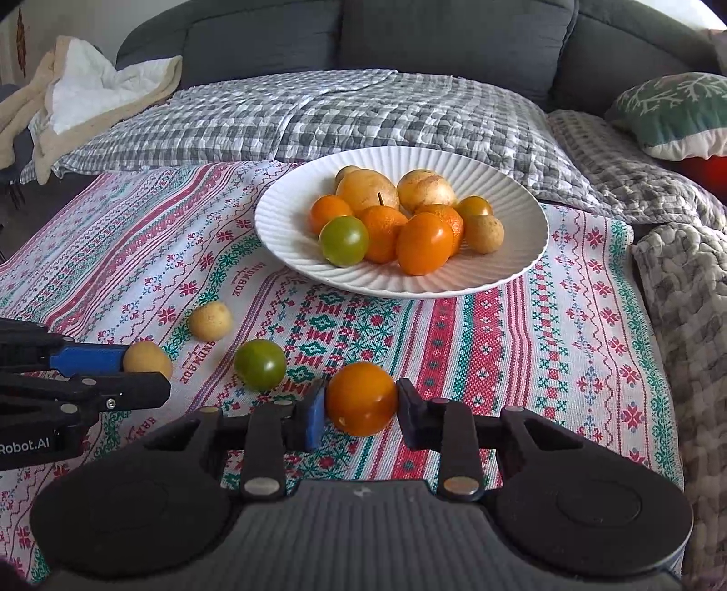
Query: Which is at less depth: the point at (195,289) or the point at (287,84)?
[A] the point at (195,289)
[B] the point at (287,84)
Result: A
Query: Given 2000 mm, is the point at (374,54) nearer the camera than that?
[A] Yes
[B] No
Result: A
Query: Estimate the distance between the camera and the point at (550,173).
[A] 269 mm
[B] 149 mm
Result: A
Query: From the camera's point of view, is the point at (614,242) more than 120 mm away?
[A] No
[B] Yes
Result: B
